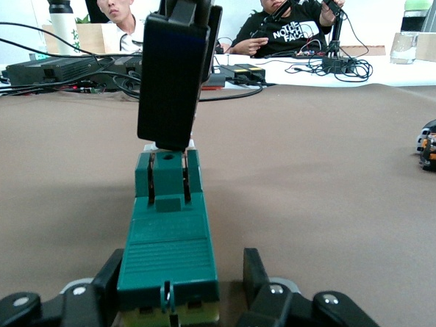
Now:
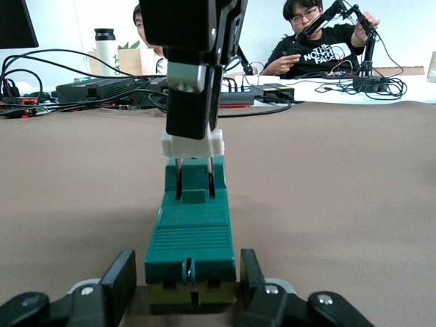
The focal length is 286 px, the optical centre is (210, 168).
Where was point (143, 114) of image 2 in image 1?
[108, 98]
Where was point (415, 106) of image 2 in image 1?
[381, 89]
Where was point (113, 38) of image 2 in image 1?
[70, 11]
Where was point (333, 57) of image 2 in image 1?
[302, 35]
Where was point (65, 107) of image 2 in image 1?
[19, 90]
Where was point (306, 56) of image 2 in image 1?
[275, 34]
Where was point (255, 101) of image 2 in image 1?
[226, 83]
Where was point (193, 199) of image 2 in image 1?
[167, 207]
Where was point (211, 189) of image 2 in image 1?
[186, 194]
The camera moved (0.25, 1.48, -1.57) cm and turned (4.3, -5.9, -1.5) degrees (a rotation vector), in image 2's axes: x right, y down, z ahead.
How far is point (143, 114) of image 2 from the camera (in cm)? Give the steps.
Same point in image 1: (108, 98)
Lens distortion: small
Without the rotation = (108, 98) rotated by (-4.3, 5.9, 1.5) degrees = (143, 120)
Parallax in y = 120 - 114 = 6 px, too small to triangulate
Depth ≈ 59.1 cm
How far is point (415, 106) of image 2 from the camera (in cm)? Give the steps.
Same point in image 1: (381, 89)
Lens distortion: small
Without the rotation = (381, 89) rotated by (-4.3, 5.9, 1.5) degrees = (422, 112)
Parallax in x = 422 - 415 = 7 px, too small to triangulate
Depth ≈ 57.4 cm
